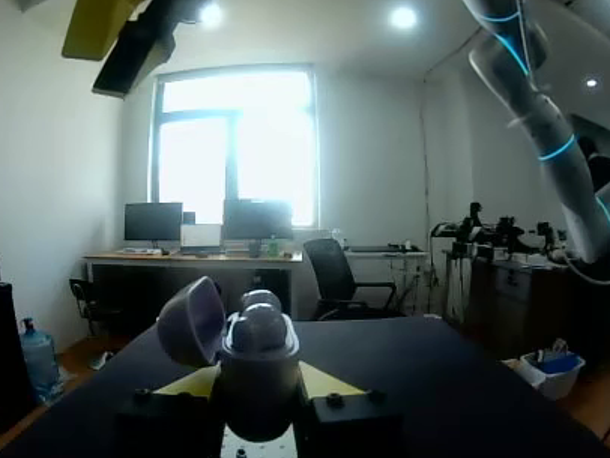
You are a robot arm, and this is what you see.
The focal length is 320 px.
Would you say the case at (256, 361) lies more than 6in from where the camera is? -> No
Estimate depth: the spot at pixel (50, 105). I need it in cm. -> About 155.1cm
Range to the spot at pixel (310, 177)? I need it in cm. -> About 271.6cm
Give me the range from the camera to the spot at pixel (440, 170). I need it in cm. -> About 270.2cm
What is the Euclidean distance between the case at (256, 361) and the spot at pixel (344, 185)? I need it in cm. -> About 265.8cm
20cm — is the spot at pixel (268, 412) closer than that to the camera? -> Yes
